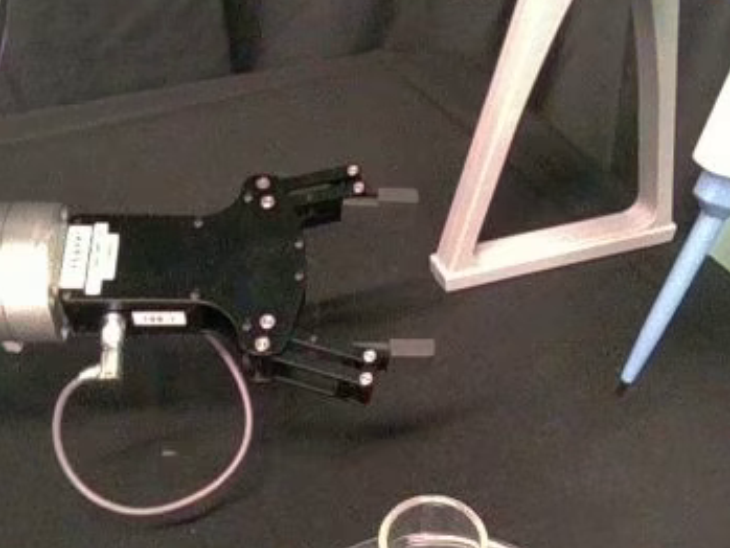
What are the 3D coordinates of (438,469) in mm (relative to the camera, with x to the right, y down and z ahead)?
(36, 95, 395)

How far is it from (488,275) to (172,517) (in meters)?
0.240

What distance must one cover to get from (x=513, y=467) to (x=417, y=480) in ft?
0.158

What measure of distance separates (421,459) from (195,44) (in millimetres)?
466

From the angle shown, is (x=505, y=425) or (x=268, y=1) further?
(x=268, y=1)

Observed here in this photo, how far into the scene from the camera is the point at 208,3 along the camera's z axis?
2.320 feet

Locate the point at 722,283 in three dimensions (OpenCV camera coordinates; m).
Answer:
(0.220, 0.006, 0.507)

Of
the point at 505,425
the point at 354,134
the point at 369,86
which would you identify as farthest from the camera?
the point at 369,86

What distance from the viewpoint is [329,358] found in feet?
1.073

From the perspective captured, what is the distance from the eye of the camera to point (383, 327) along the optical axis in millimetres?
479

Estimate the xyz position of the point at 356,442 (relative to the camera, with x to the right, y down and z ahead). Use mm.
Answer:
(-4, 85, 409)

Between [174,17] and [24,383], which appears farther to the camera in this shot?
[174,17]

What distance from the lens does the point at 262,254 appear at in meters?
0.339

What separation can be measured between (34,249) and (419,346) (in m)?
0.153

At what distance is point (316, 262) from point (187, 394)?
0.137 metres

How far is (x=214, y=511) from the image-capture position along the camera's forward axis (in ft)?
1.225

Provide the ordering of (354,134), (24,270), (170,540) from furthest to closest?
(354,134)
(170,540)
(24,270)

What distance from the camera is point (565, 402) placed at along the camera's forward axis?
0.431m

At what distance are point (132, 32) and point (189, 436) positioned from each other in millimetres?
418

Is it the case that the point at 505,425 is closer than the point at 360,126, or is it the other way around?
the point at 505,425

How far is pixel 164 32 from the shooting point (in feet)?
2.321

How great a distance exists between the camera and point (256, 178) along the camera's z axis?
364mm

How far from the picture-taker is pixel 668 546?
1.185 feet
